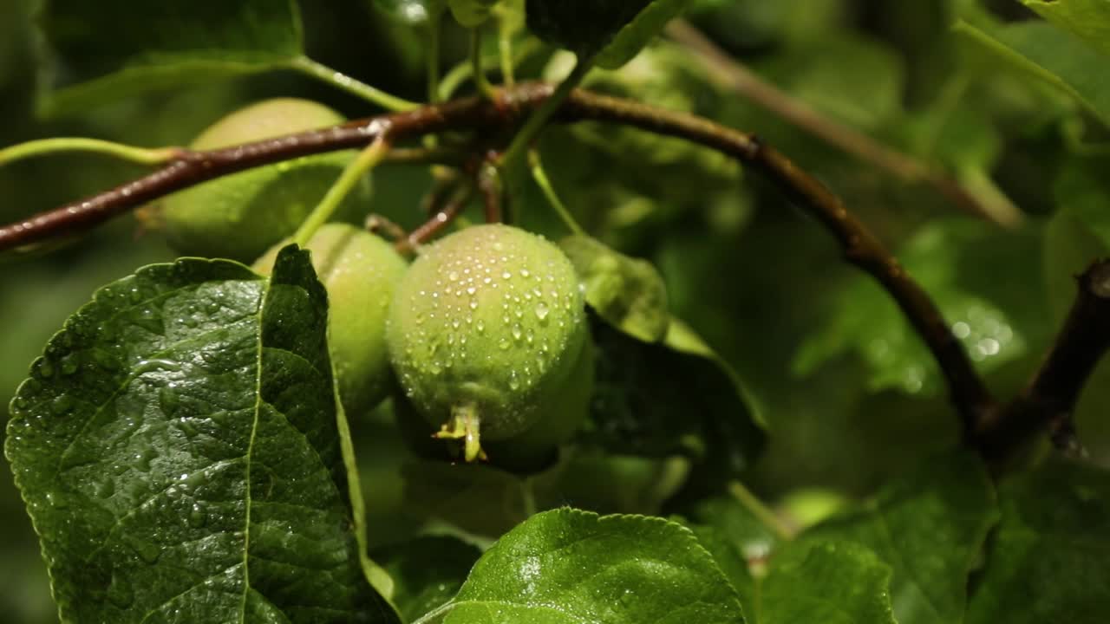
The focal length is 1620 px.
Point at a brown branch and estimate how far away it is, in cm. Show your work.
Pixel: (831, 217)
Endpoints: (581, 91), (994, 401)
Size in the image = sqrt((994 - 581)**2 + (401 - 91)**2) = 516 px
Actual size ~ 8.8 cm
Depth = focal length * actual size / size in the image = 1620 * 8.8 / 516 = 27.6 cm
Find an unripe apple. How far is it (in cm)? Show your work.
Pixel: (492, 340)
Endpoints: (462, 231), (528, 445)
Size in the image = sqrt((528 - 462)**2 + (445 - 231)**2) = 224 px
Actual size ~ 3.3 cm
Depth = focal length * actual size / size in the image = 1620 * 3.3 / 224 = 23.9 cm
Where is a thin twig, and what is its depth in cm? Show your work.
Pixel: (836, 130)
Endpoints: (669, 34), (1015, 224)
Size in the image = sqrt((1015 - 669)**2 + (224 - 34)**2) = 395 px
Actual size ~ 10.1 cm
Depth = focal length * actual size / size in the image = 1620 * 10.1 / 395 = 41.4 cm
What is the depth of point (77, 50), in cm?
28.7
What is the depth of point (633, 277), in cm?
26.3
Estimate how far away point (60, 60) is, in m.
0.29
